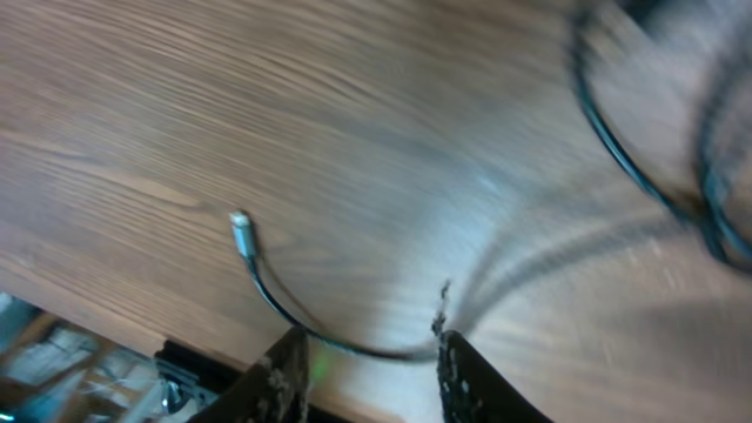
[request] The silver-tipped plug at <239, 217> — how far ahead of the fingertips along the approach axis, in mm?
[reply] approx. 147mm
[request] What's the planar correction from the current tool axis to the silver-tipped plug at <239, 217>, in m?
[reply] left by 0.088m, then down by 0.039m
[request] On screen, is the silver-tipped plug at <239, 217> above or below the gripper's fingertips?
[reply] above
